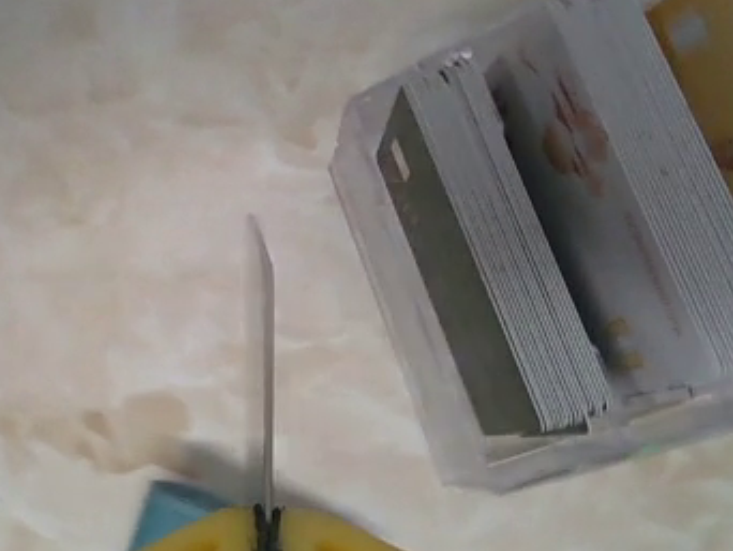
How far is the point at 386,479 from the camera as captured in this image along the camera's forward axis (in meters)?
0.252

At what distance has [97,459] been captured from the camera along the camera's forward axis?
0.902 feet

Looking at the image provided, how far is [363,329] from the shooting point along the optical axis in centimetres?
25.7

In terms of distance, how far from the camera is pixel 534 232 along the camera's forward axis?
190mm

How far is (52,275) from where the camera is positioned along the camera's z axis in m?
0.285

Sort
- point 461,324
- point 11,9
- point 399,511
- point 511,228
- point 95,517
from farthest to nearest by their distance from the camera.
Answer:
point 11,9 > point 95,517 > point 399,511 > point 461,324 > point 511,228

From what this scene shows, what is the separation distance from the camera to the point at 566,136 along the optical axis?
19.1cm

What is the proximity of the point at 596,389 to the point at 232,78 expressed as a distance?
155 millimetres

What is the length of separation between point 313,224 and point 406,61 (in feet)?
0.189

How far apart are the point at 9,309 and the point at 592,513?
0.200 meters

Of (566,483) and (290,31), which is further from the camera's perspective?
(290,31)

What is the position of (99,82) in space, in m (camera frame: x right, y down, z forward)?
(-0.094, -0.068, 0.286)

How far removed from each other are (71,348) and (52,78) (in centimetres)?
9.8

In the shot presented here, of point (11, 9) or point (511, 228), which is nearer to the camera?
point (511, 228)

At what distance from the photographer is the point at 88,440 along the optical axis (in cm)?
27.6

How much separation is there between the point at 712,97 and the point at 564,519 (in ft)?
0.387

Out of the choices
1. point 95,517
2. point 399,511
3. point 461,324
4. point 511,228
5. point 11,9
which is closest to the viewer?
point 511,228

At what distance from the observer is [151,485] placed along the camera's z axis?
26.9 centimetres

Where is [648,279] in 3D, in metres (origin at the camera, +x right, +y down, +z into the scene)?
(0.057, 0.001, 0.180)

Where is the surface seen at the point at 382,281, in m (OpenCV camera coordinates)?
(0.004, 0.002, 0.257)

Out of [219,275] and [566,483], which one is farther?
[219,275]

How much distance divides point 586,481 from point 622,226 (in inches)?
3.43

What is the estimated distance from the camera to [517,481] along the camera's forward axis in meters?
0.243
